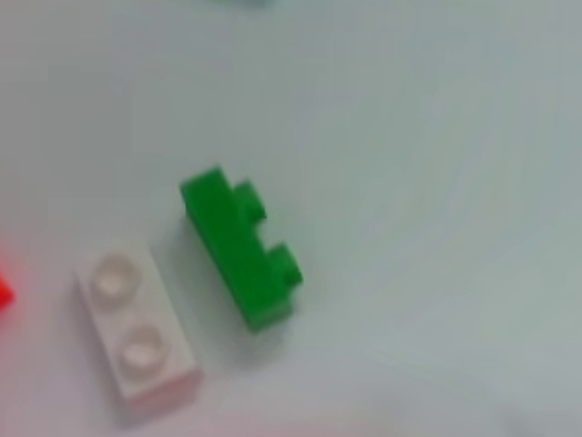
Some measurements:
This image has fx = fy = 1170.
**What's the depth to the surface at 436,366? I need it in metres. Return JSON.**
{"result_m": 0.238}

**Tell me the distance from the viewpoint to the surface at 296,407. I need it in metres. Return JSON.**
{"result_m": 0.237}

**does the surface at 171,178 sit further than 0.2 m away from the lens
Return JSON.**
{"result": true}

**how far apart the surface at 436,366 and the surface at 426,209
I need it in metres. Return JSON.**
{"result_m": 0.033}

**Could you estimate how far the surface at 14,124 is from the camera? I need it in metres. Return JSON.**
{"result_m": 0.260}

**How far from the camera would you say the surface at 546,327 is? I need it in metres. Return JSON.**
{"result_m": 0.239}

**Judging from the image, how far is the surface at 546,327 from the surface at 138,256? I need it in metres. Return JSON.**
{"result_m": 0.084}

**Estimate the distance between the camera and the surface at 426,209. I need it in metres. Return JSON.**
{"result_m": 0.248}

